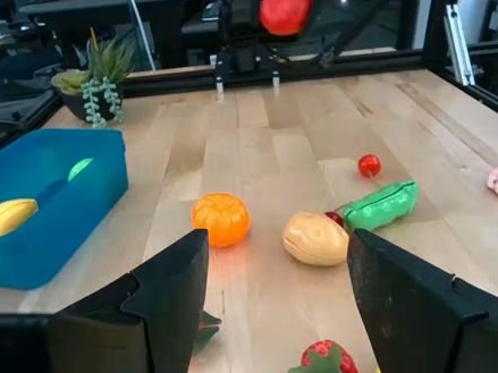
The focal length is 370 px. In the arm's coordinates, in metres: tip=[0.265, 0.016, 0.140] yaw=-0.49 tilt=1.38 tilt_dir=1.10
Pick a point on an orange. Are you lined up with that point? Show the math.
Orange: pixel (219, 213)
Going straight down, the gripper lands: below the picture
Gap right in the picture ≈ -0.044 m
Gap up in the picture ≈ 0.175 m
Picture right, in the arm's axes = (cos(yaw), sin(yaw)) = (cos(-0.49), sin(-0.49)) = (0.882, -0.471)
Picture up, in the arm's axes = (-sin(yaw), cos(yaw)) = (0.471, 0.882)
Move = gap right · picture right + gap up · picture up = -0.044 · (0.882, -0.471) + 0.175 · (0.471, 0.882) = (0.044, 0.175) m
Goal = tip + move = (0.265, 0.016) + (0.044, 0.175) = (0.309, 0.191) m
Length of the move = √(0.044² + 0.175²) = 0.180 m
Lined up (within 0.02 m)? 0.180 ≥ 0.02, so no
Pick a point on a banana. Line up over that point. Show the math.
Banana: pixel (8, 215)
Going straight down, the gripper lands: below the picture
Gap right in the picture ≈ -0.245 m
Gap up in the picture ≈ 0.191 m
Picture right, in the arm's axes = (cos(yaw), sin(yaw)) = (cos(-0.49), sin(-0.49)) = (0.882, -0.471)
Picture up, in the arm's axes = (-sin(yaw), cos(yaw)) = (0.471, 0.882)
Move = gap right · picture right + gap up · picture up = -0.245 · (0.882, -0.471) + 0.191 · (0.471, 0.882) = (-0.126, 0.284) m
Goal = tip + move = (0.265, 0.016) + (-0.126, 0.284) = (0.139, 0.300) m
Length of the move = √((-0.126)² + 0.284²) = 0.311 m
Lined up before moving (within 0.02 m)? 0.311 ≥ 0.02, so no
